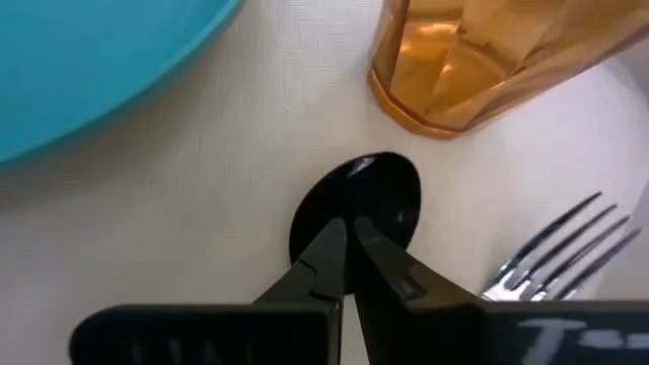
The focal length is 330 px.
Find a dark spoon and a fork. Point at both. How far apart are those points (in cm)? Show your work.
Dark spoon: at (370, 188), depth ≈ 11.8 cm
Fork: at (512, 285), depth ≈ 12.5 cm
Difference across the image ≈ 6.7 cm
Depth difference = 12.5 - 11.8 = 0.7 cm
Distance = √(difference across the image² + depth difference²) = √(6.7² + 0.7²) = 6.7 cm
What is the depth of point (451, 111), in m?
0.120
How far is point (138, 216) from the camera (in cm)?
11.4
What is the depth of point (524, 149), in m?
0.146
